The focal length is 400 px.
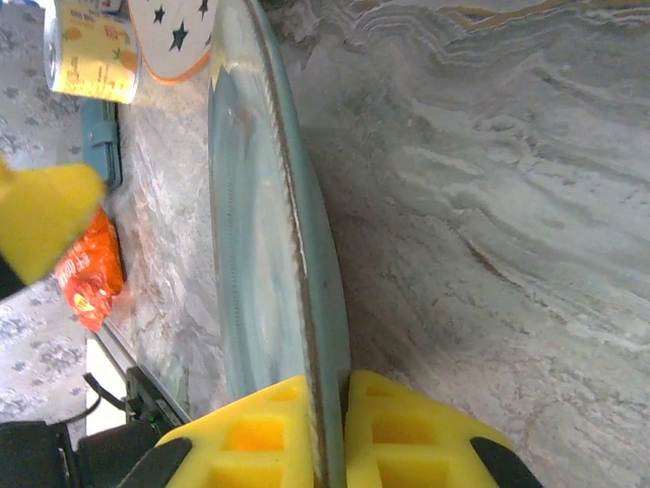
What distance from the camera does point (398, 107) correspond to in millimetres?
154

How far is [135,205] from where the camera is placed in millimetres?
384

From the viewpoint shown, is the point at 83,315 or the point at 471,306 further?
the point at 83,315

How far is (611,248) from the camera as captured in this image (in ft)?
0.34

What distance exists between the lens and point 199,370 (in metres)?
0.30

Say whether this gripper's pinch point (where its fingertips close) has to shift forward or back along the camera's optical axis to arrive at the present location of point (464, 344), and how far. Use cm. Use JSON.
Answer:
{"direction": "forward", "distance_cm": 4.5}

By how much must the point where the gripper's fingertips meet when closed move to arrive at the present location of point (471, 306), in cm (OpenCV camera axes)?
(4.9, -1.4, 4.2)

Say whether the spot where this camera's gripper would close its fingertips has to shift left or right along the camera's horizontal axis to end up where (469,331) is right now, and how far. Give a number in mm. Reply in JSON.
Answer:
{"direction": "right", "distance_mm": 48}

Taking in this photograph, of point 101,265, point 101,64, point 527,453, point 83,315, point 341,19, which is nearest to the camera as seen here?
point 527,453

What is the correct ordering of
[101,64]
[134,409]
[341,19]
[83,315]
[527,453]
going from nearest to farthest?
[527,453] < [341,19] < [101,64] < [134,409] < [83,315]

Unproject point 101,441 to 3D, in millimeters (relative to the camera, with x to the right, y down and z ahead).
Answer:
(-172, 150, 299)

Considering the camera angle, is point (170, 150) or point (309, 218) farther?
point (170, 150)

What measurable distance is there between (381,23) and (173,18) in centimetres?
18.4

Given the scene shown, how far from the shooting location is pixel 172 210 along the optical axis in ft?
1.05

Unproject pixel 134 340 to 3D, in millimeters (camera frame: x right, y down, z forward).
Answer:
(-198, 99, 408)

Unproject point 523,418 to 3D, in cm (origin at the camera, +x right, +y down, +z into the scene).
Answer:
(6.2, 5.5, 12.4)

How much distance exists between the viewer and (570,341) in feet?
0.37

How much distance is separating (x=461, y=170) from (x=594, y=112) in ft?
0.13

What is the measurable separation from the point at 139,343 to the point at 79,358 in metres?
0.26

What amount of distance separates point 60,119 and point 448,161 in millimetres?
536

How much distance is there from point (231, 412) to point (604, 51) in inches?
4.99

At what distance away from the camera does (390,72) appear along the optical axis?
0.16 metres

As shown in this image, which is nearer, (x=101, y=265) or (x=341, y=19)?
(x=341, y=19)

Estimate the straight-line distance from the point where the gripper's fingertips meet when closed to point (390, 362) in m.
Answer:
0.07

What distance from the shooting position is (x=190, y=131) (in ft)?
0.94

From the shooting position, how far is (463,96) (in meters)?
0.13

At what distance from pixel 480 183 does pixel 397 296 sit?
54 millimetres
